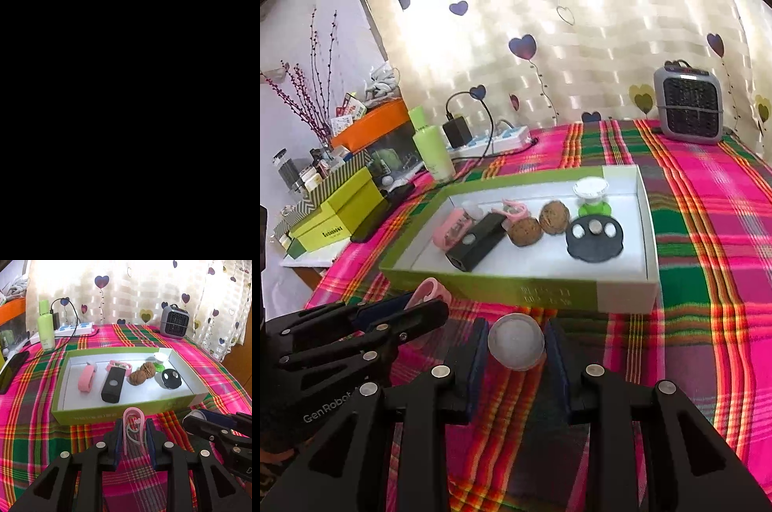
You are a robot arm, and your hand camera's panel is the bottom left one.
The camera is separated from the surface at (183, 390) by 21.5 centimetres.
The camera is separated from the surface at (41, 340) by 26.1 centimetres.
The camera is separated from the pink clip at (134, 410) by 11.9 centimetres.
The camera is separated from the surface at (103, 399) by 17.3 centimetres.
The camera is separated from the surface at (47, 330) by 25.1 centimetres.
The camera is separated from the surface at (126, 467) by 11.5 centimetres.
